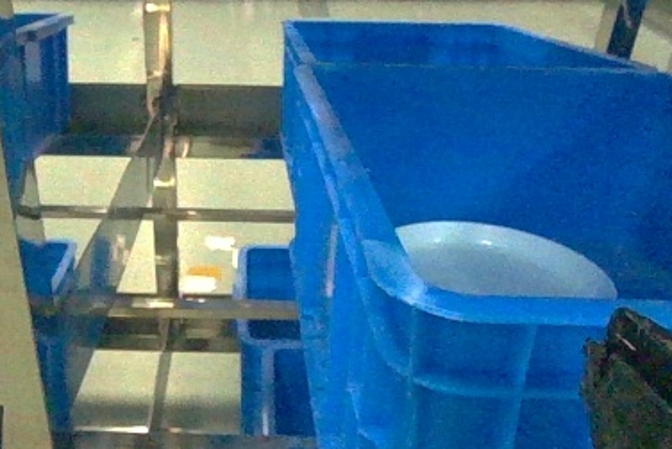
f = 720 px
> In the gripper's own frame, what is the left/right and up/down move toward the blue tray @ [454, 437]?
6.3 cm right and 11.9 cm down
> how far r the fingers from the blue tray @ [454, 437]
~16.0 cm
